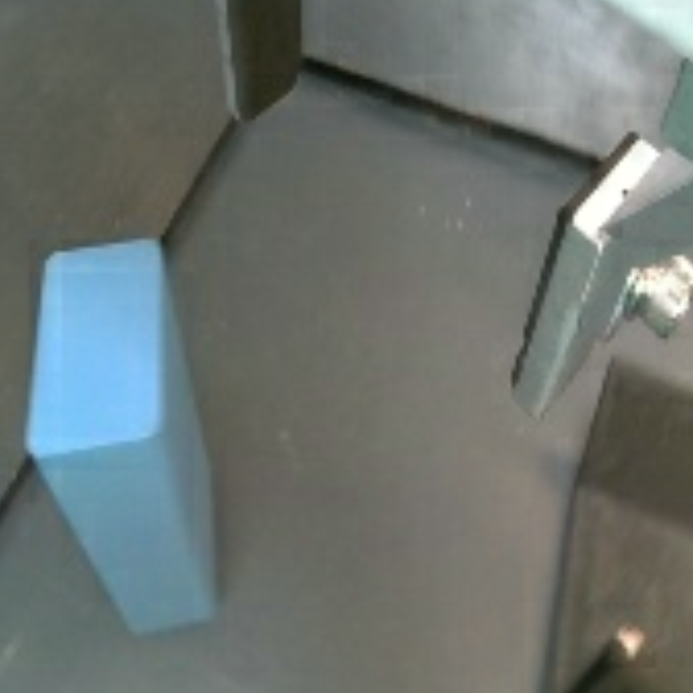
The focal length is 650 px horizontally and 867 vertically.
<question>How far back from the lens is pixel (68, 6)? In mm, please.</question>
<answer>288</answer>
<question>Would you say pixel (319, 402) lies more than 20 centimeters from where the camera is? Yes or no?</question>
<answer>yes</answer>
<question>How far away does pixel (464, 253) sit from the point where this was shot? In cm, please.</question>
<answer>32.2</answer>
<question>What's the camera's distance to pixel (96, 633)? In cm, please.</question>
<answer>23.4</answer>
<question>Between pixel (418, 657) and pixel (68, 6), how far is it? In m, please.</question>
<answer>0.256</answer>
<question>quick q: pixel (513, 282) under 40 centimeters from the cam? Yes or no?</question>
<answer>yes</answer>
